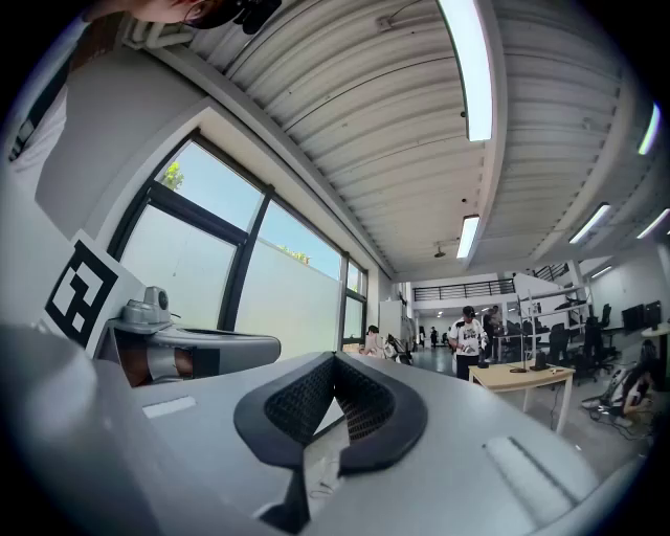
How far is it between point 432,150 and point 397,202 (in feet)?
2.657

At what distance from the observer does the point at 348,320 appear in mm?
2684

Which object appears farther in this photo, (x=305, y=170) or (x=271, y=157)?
(x=305, y=170)

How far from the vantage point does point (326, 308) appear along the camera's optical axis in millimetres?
2237

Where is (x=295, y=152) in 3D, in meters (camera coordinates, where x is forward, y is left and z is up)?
(1.288, 0.388, 1.181)

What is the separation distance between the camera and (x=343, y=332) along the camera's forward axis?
7.868 feet

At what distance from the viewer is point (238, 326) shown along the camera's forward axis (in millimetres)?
1183

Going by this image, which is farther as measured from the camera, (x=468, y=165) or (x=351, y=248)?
(x=351, y=248)

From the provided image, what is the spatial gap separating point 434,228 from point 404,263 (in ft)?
4.715

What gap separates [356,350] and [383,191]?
2756 mm

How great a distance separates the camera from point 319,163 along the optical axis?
1.507m

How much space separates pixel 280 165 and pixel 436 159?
155.1 centimetres

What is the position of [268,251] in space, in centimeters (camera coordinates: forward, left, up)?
(152.7, 68.3, 22.6)

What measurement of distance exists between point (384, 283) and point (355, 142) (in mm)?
2993

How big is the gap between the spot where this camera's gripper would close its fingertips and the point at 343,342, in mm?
2559

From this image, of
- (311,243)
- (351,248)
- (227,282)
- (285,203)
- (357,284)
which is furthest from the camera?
(357,284)

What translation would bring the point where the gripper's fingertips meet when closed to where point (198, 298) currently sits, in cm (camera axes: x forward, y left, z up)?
(82.7, 99.4, -12.8)

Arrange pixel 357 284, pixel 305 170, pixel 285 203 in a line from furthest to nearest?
pixel 357 284 > pixel 285 203 > pixel 305 170

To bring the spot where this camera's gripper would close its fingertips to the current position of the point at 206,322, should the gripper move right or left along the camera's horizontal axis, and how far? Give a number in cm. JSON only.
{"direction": "left", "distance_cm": 95.1}

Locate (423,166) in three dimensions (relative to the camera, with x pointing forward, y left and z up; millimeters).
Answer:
(1369, -933, 1142)

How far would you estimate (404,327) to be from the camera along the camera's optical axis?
314.0 centimetres

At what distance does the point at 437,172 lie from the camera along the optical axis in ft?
4.542

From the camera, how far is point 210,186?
1022mm

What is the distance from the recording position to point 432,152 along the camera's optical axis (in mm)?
1185

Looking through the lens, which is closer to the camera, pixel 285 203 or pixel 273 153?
pixel 273 153

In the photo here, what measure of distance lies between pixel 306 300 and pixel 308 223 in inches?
39.93

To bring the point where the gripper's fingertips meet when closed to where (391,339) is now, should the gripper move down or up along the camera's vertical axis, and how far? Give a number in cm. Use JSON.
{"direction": "down", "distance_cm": 95.0}
